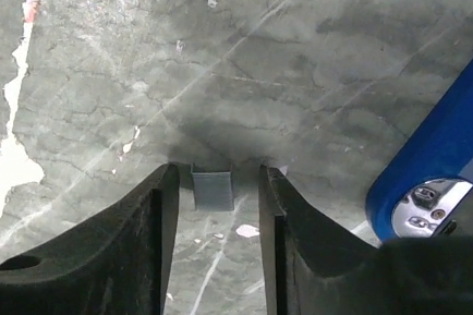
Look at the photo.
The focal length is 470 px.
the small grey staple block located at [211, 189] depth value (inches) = 6
